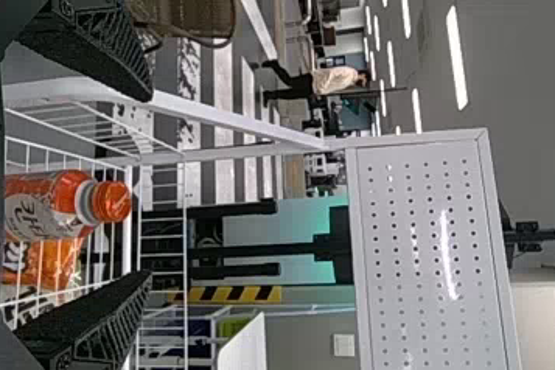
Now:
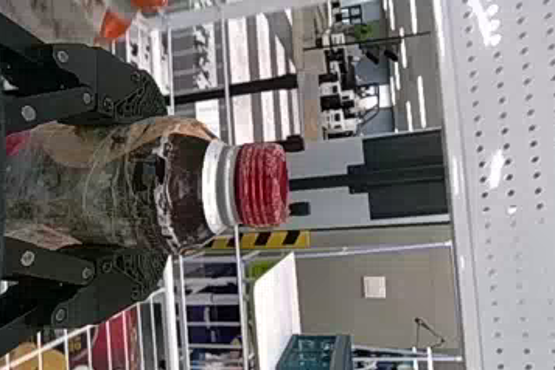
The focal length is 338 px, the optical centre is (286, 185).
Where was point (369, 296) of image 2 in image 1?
[338, 354]
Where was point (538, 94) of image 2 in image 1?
[422, 247]
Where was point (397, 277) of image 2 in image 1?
hidden
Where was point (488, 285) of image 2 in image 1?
out of view
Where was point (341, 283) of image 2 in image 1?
[311, 341]
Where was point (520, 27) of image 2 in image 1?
[408, 193]
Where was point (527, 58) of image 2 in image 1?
[414, 218]
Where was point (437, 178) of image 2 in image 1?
hidden
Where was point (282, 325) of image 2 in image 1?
out of view
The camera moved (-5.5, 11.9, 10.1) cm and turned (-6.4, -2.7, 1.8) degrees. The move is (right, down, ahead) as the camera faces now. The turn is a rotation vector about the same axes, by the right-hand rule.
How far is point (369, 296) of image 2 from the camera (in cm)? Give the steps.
Same point in image 1: (338, 354)
Lens distortion: small
With the camera's turn undone = (338, 354) rotated by (6.4, 2.7, -1.8) degrees = (356, 308)
Disparity in x = 356 − 369 = -13 px
Pixels from centre = 356 − 286 = 70 px
Depth = (focal length × move right − pixels from centre × move ahead) ÷ disparity = (338 × (-5.5) − 70 × 10.1) ÷ (-13) = (-1859 − 707) ÷ (-13) = -2566 ÷ (-13) = 197.4 cm
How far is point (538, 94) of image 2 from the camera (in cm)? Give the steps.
Same point in image 1: (422, 247)
Lens distortion: small
With the camera's turn undone = (422, 247) rotated by (6.4, 2.7, -1.8) degrees = (440, 205)
Disparity in y = 205 − 94 = 111 px
Pixels from centre = 205 − 185 = 20 px
Depth = (focal length × move down − pixels from centre × move ahead) ÷ disparity = (338 × 11.9 − 20 × 10.1) ÷ 111 = (4022.2 − 202) ÷ 111 = 3820.2 ÷ 111 = 34.4 cm
